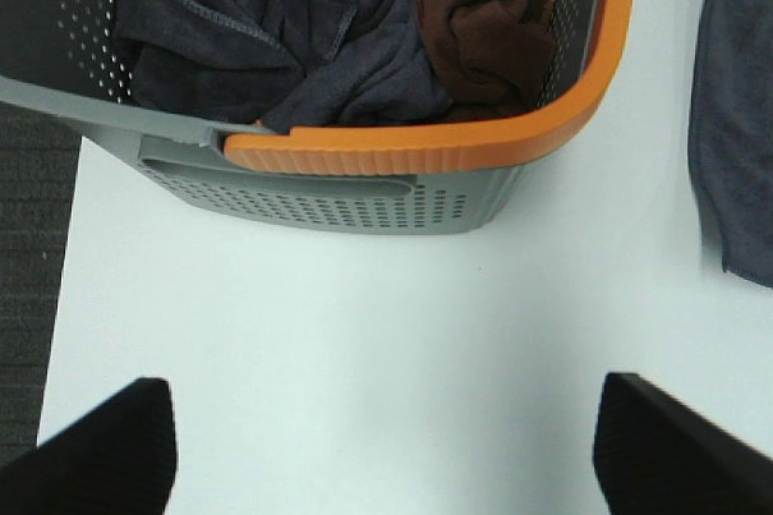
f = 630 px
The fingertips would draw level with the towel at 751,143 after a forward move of 0.306 metres.
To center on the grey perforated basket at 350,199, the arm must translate left.
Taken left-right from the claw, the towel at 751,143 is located 0.242 metres right.
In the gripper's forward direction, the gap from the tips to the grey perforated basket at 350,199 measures 0.201 metres.
